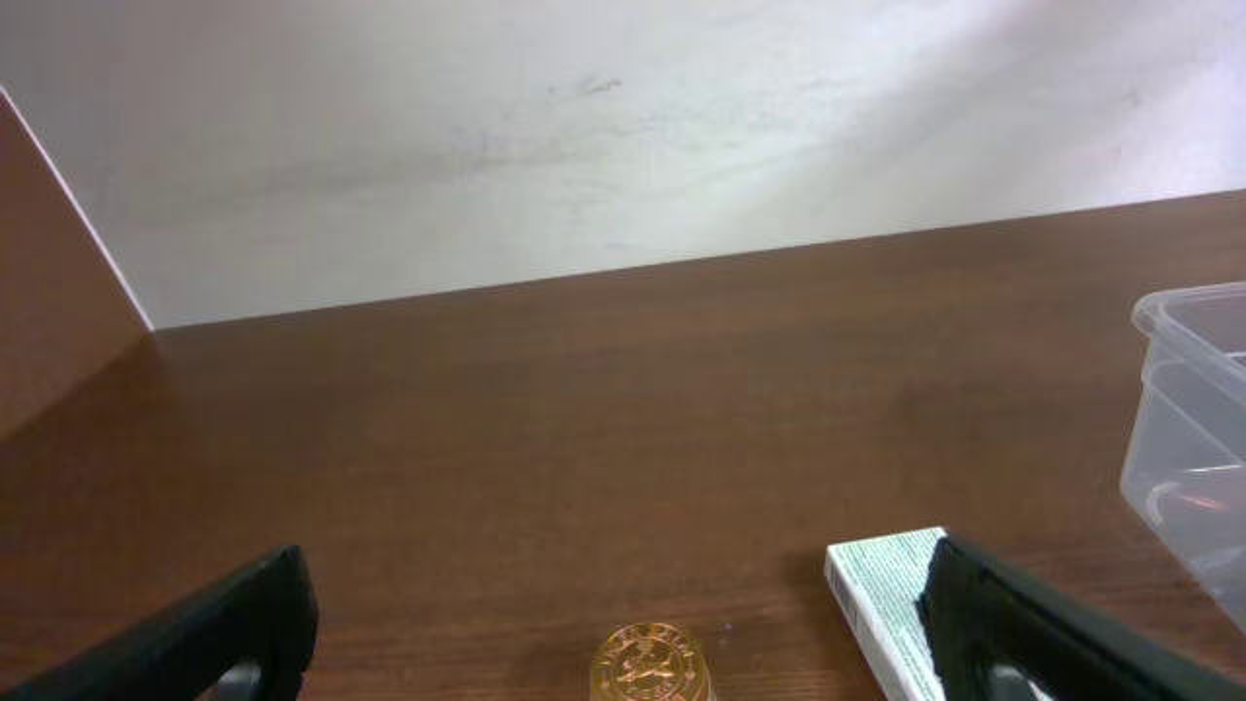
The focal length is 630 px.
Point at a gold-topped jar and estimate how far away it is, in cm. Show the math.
Pixel: (651, 668)
Edge pixels: (594, 662), (703, 662)
Apparent size = 703 - 594 = 109 px
Real size ~ 3.6 cm
Depth = focal length * real size / apparent size = 630 * 3.6 / 109 = 20.8 cm
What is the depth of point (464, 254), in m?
0.62
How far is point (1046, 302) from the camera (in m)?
0.46
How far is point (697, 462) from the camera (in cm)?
36.6
